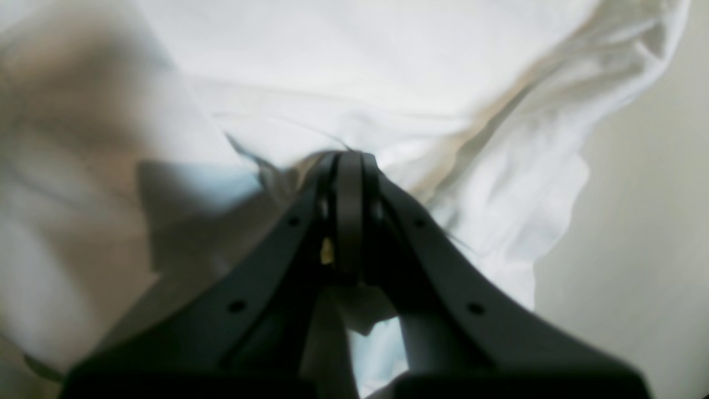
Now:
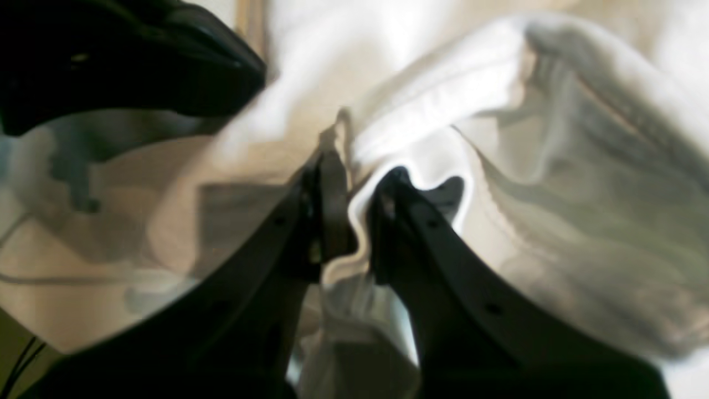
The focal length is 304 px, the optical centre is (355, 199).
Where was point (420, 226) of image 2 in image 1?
on the gripper
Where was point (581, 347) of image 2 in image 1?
on the gripper
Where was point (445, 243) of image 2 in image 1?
on the gripper
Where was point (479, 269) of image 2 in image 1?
on the gripper
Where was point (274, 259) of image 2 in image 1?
on the gripper
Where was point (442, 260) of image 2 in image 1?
on the gripper
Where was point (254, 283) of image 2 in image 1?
on the gripper
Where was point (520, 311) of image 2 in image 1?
on the gripper
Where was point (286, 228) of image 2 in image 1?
on the gripper
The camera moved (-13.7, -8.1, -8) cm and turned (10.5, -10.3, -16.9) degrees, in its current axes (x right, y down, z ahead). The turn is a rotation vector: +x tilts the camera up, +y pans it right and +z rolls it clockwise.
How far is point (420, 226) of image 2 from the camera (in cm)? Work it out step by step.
Same point in image 1: it moves with the camera, so can't triangulate
Depth by eye ≈ 7.9 cm
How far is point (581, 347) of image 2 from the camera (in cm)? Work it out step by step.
Same point in image 1: it moves with the camera, so can't triangulate
Depth by eye ≈ 5.0 cm
